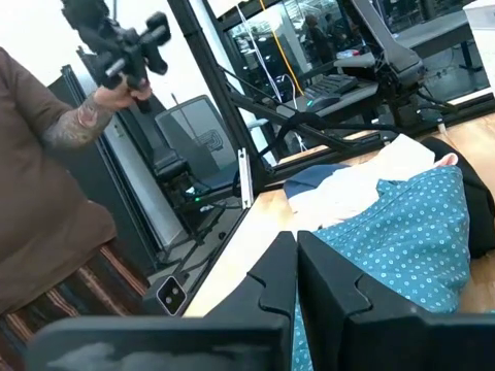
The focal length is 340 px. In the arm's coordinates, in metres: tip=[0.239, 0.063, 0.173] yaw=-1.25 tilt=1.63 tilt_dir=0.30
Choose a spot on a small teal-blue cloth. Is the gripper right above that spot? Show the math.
Small teal-blue cloth: at (401, 240)
Going straight down, the gripper lands: below the image
Gap right in the image ≈ 0.059 m
Gap up in the image ≈ 0.154 m
Image right, in the arm's axes = (cos(yaw), sin(yaw)) = (cos(-1.25), sin(-1.25)) = (0.315, -0.949)
Image up, in the arm's axes = (-sin(yaw), cos(yaw)) = (0.949, 0.315)
Move = gap right × image right + gap up × image up = 0.059 × (0.315, -0.949) + 0.154 × (0.949, 0.315) = (0.165, -0.007) m
Target = tip + move = (0.239, 0.063) + (0.165, -0.007) = (0.404, 0.056) m
Length of the move = √(0.165² + (-0.007)²) = 0.165 m
Lined up (within 0.02 m)? 0.165 ≥ 0.02, so no
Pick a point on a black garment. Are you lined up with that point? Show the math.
Black garment: at (484, 242)
Going straight down, the gripper lands: below the image
Gap right in the image ≈ 0.140 m
Gap up in the image ≈ 0.197 m
Image right, in the arm's axes = (cos(yaw), sin(yaw)) = (cos(-1.25), sin(-1.25)) = (0.315, -0.949)
Image up, in the arm's axes = (-sin(yaw), cos(yaw)) = (0.949, 0.315)
Move = gap right × image right + gap up × image up = 0.140 × (0.315, -0.949) + 0.197 × (0.949, 0.315) = (0.231, -0.071) m
Target = tip + move = (0.239, 0.063) + (0.231, -0.071) = (0.470, -0.008) m
Length of the move = √(0.231² + (-0.071)²) = 0.242 m
Lined up (within 0.02 m)? 0.242 ≥ 0.02, so no
